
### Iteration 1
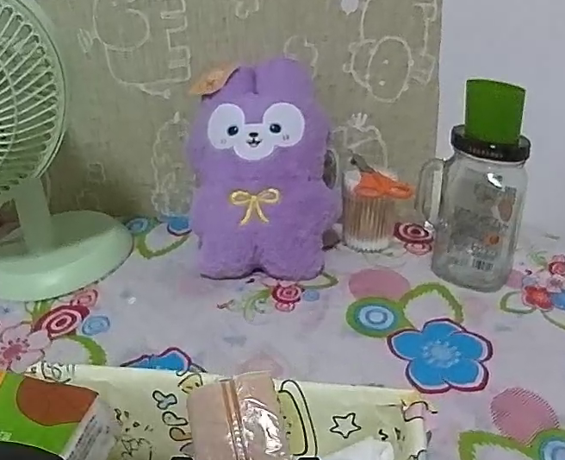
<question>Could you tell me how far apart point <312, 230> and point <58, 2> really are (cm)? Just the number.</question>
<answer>38.0</answer>
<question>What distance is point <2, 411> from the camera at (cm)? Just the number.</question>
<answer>13.0</answer>
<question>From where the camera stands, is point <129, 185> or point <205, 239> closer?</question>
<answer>point <205, 239></answer>
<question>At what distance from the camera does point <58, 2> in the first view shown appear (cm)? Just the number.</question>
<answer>52.4</answer>
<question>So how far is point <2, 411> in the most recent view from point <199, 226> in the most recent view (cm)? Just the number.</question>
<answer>36.5</answer>

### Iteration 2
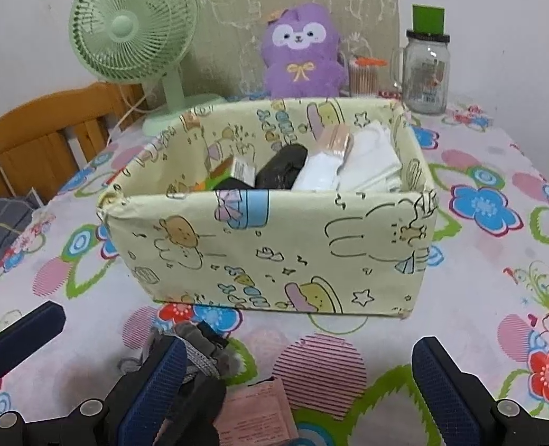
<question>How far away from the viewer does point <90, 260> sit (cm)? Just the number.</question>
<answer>29.5</answer>

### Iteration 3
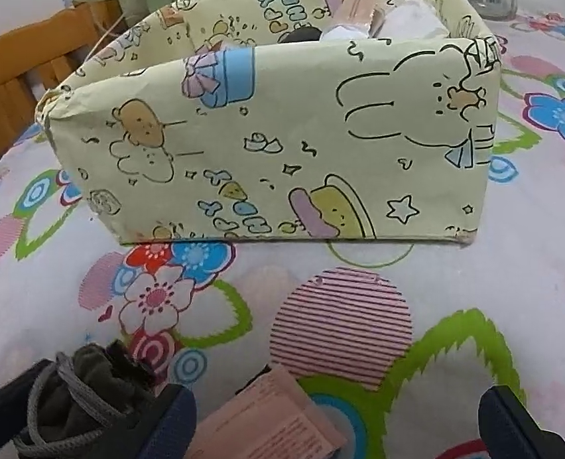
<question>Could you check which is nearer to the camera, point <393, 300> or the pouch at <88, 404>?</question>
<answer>pouch at <88, 404></answer>

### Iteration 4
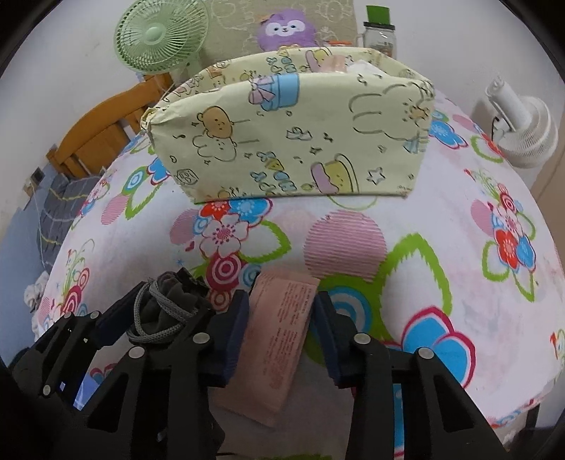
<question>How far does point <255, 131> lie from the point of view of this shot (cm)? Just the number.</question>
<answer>11.9</answer>
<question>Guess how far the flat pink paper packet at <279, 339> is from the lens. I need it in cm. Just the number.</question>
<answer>10.6</answer>
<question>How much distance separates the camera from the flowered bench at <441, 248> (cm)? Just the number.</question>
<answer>12.6</answer>

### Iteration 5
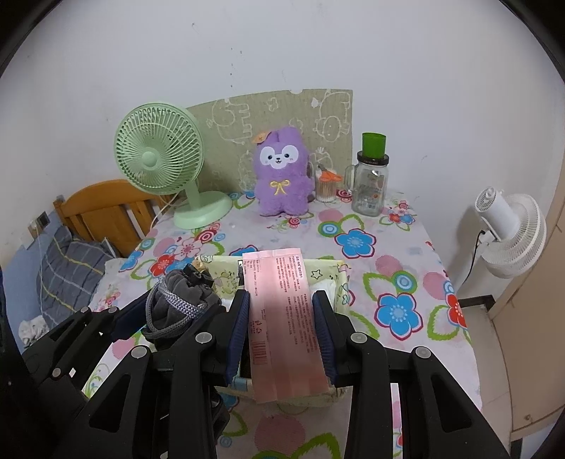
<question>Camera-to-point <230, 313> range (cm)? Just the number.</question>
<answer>9.5</answer>
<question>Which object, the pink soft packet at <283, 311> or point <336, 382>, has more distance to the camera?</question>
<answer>pink soft packet at <283, 311></answer>
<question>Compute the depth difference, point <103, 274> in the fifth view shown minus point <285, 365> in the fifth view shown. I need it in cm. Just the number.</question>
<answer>58.2</answer>
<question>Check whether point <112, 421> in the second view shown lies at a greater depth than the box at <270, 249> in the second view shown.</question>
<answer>no</answer>
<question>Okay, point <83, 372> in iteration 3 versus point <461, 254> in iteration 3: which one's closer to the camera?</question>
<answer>point <83, 372> in iteration 3</answer>
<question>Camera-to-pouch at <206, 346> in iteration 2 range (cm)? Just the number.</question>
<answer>16.7</answer>
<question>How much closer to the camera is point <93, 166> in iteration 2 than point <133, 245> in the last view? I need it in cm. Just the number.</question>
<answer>33.9</answer>
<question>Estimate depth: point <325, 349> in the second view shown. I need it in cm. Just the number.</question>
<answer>19.0</answer>
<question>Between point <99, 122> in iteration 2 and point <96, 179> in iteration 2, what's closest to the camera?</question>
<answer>point <96, 179> in iteration 2</answer>
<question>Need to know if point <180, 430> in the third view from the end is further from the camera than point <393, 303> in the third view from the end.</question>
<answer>no</answer>
